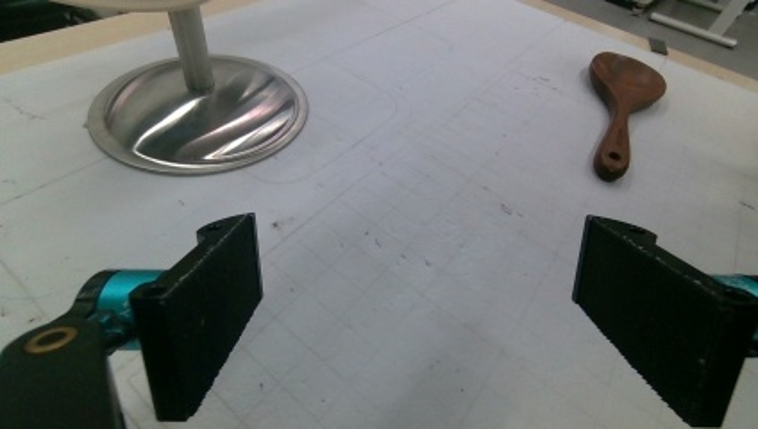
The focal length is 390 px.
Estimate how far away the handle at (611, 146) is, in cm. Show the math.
Physical size: about 2.5 cm
Endpoints: (597, 146), (630, 146)
Apparent size = 630 - 597 = 33 px
Depth = focal length * physical size / apparent size = 390 * 2.5 / 33 = 29.5 cm
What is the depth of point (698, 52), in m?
2.218
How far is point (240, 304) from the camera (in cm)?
8.6
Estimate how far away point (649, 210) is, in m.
0.272
